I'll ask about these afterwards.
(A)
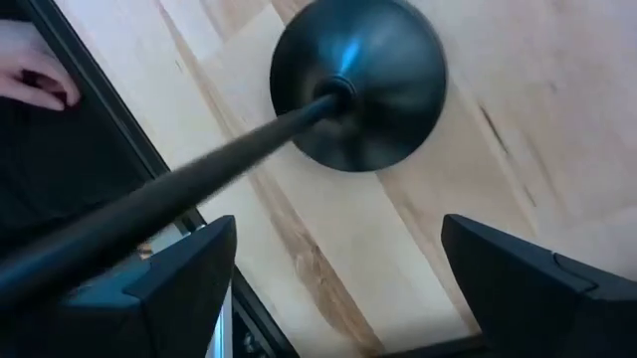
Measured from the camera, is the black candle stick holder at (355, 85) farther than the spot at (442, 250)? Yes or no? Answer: No
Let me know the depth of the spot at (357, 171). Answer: 13.9 centimetres
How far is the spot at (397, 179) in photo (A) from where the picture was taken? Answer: 14.0 centimetres
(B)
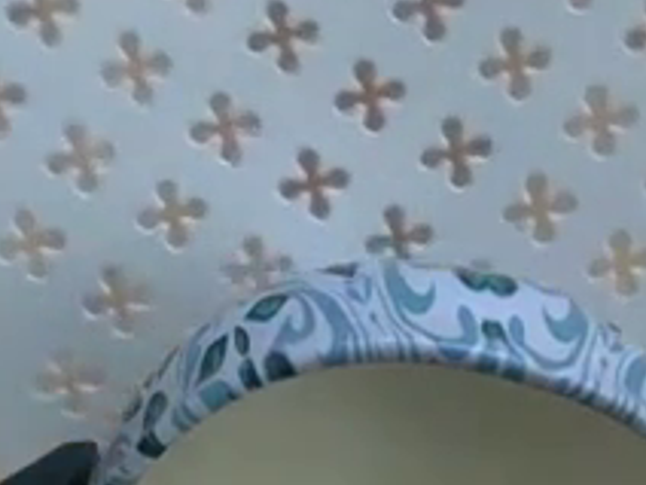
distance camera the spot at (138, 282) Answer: 11.0 centimetres
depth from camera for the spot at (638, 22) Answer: 10.8 centimetres
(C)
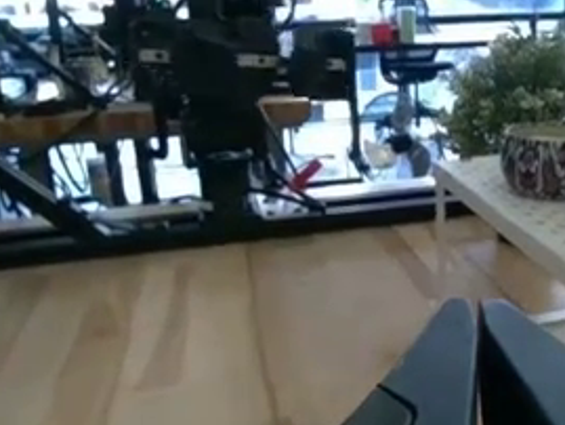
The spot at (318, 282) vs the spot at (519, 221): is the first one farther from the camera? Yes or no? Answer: Yes
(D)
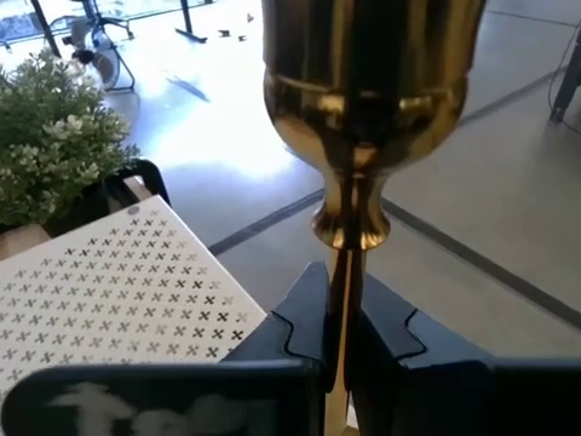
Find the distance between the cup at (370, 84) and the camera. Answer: 6.2 centimetres
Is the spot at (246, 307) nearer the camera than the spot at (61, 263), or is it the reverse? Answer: The spot at (246, 307)
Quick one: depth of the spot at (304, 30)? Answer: 6.2 centimetres
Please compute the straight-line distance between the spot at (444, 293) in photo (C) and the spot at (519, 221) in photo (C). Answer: 24.6 centimetres
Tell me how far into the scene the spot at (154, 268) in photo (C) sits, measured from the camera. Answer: 70.8 centimetres
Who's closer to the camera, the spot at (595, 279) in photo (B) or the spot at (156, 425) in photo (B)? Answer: The spot at (156, 425) in photo (B)
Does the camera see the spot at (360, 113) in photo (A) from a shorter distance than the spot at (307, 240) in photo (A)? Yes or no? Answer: Yes
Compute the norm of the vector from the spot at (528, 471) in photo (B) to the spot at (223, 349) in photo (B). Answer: 2.6 centimetres
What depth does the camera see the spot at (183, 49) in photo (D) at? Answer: 361.0 centimetres
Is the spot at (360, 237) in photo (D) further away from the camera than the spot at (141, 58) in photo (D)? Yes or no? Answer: No
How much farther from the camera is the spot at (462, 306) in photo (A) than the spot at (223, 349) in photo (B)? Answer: 7.7 centimetres
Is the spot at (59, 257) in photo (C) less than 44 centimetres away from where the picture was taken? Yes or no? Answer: No
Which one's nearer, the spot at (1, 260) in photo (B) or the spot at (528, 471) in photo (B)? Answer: The spot at (528, 471) in photo (B)
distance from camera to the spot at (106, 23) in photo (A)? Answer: 15.5 centimetres
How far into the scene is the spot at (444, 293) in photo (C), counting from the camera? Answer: 57.5 centimetres
